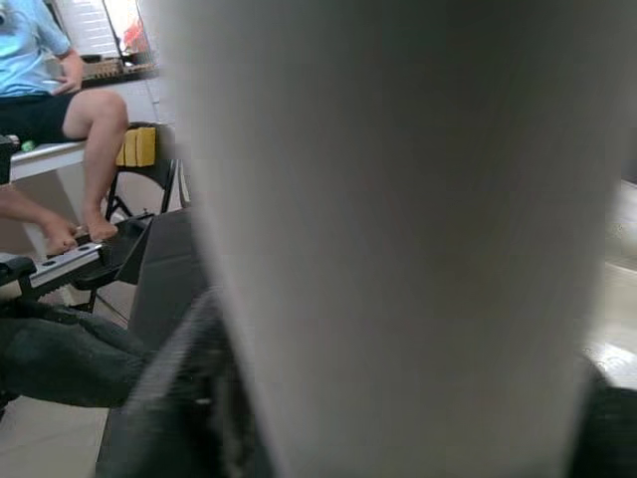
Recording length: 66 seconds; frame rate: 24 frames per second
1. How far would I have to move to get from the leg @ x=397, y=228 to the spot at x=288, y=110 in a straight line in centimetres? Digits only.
1.5
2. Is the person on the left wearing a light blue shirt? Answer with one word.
Yes
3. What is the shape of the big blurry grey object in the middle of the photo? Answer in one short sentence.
It is a broad column that narrows toward the bottom.
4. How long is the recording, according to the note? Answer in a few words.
66 seconds
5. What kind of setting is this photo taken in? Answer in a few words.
An indoor room
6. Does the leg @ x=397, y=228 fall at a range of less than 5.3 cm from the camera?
Yes
